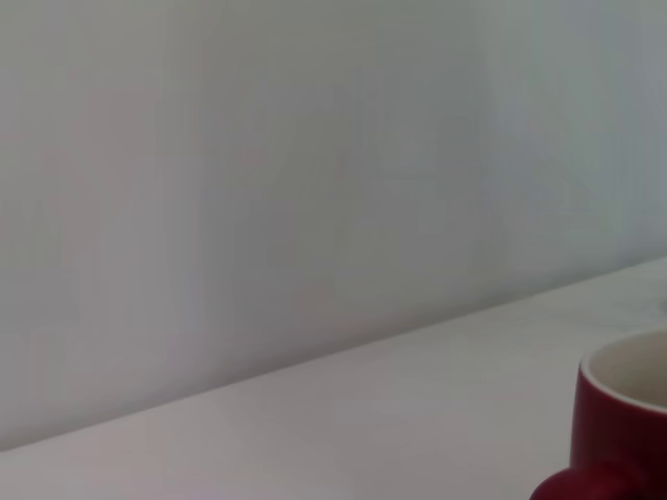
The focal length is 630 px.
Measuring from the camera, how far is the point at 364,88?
522mm

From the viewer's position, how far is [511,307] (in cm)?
60.2

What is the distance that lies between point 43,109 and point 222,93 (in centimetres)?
12.3

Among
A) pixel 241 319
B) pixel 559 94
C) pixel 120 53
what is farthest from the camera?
pixel 559 94

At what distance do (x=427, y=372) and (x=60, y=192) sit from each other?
0.292 m

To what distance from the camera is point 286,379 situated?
19.85 inches

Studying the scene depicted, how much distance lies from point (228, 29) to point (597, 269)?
44.9 cm

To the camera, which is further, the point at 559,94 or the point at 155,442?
the point at 559,94

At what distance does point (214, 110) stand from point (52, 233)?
14.2 cm

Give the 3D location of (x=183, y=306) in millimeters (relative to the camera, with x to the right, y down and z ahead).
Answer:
(-109, 41, 486)

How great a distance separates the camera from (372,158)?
0.536 metres

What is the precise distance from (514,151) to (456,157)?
0.213 feet

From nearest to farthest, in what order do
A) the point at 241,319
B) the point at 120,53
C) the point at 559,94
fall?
the point at 120,53
the point at 241,319
the point at 559,94

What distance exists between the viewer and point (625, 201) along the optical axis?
2.203 ft

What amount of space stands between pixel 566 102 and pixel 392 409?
36.2 cm

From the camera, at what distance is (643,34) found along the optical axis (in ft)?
2.117

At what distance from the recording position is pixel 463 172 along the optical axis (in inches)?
22.75

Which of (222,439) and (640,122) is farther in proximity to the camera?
(640,122)

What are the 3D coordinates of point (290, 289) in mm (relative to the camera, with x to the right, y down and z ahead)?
(-30, 30, 523)

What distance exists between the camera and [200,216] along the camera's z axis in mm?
479

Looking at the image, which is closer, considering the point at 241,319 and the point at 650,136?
the point at 241,319

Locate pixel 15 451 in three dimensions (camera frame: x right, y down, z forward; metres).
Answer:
(-0.216, 0.138, 0.445)

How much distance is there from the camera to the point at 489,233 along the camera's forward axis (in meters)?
0.602
